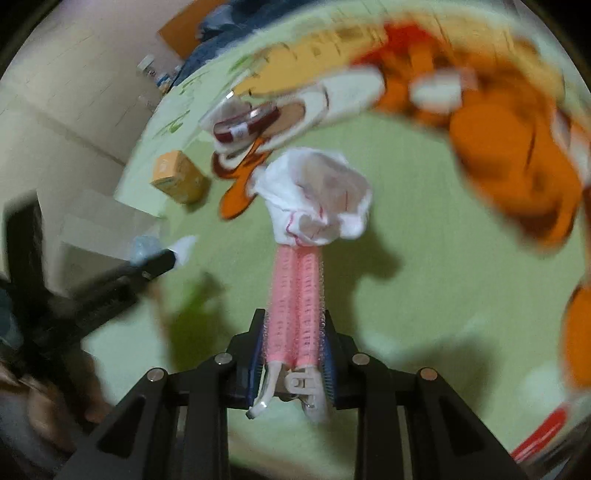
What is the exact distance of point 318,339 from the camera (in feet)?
0.302

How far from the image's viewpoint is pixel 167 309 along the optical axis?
286mm

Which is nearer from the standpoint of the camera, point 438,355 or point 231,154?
point 438,355

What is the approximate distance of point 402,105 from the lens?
19.0cm

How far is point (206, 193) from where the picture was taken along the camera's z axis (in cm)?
32.0

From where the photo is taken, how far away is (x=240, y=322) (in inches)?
8.36

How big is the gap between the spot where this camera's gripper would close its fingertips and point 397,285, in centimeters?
8.1

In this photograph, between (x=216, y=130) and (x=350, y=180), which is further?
(x=216, y=130)

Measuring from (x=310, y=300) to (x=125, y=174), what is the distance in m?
0.977

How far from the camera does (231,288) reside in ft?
0.765

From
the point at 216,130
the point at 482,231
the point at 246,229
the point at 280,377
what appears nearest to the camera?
the point at 280,377

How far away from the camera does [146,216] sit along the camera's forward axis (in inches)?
13.09

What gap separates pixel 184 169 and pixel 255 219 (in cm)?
13.8

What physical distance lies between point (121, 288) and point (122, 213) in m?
0.262

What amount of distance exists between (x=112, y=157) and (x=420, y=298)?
5.543 feet

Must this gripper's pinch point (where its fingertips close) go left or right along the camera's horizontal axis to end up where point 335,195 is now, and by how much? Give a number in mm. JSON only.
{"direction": "right", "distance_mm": 23}

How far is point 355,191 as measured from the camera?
0.121 meters

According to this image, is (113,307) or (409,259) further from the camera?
(409,259)

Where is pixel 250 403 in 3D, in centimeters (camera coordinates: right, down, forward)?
(-1.4, 5.2, 6.7)

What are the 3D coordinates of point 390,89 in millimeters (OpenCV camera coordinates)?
(121, -200, 201)

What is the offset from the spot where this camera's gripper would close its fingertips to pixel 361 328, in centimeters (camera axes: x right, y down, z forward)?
(5.1, 1.7, 2.7)

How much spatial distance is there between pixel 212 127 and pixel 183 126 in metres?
0.285

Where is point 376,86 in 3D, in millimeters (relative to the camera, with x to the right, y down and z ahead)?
(108, -212, 212)

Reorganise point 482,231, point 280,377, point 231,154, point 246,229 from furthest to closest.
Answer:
1. point 231,154
2. point 246,229
3. point 482,231
4. point 280,377

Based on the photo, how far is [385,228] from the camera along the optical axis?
0.559ft

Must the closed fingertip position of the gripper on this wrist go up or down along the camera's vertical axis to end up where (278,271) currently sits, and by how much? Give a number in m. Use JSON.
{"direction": "up", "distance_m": 0.028}

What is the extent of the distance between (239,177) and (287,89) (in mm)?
182
